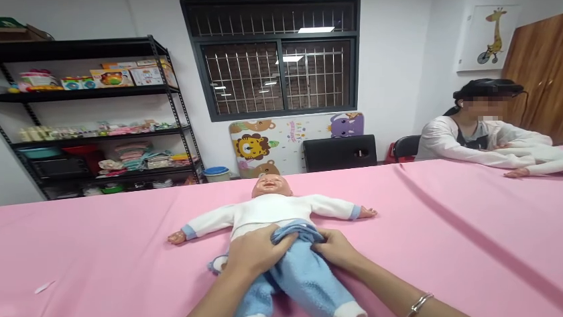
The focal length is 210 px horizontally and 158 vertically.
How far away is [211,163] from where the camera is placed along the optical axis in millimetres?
2490

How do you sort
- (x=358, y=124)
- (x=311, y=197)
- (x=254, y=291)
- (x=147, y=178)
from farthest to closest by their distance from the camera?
(x=358, y=124) > (x=147, y=178) > (x=311, y=197) > (x=254, y=291)

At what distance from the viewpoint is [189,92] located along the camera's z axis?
227.9 cm

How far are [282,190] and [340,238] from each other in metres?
0.235

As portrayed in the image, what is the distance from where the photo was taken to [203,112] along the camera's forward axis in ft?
7.564

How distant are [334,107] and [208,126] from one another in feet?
4.892

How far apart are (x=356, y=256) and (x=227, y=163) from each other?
227.2 centimetres

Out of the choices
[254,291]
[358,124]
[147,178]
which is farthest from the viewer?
[358,124]

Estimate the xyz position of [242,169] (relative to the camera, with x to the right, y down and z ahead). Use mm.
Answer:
(-458, 179, 2520)

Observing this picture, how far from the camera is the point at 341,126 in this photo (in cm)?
256.2

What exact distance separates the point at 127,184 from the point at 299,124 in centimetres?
218.2

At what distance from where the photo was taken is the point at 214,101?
2.264 metres

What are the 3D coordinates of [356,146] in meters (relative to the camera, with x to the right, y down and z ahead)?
(0.879, -0.185, 2.533)

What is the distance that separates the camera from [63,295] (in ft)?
1.137

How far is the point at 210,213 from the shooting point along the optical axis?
0.508m

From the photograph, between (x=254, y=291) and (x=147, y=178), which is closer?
(x=254, y=291)

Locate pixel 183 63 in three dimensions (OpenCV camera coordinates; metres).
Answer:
(-0.943, -1.214, 2.119)

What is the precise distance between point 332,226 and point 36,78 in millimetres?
2900

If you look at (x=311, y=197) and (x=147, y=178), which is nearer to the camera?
(x=311, y=197)

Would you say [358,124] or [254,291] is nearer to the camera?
[254,291]

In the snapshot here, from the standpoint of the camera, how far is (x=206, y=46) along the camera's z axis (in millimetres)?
2130

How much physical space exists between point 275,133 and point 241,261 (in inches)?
84.03

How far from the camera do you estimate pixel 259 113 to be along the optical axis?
2232mm
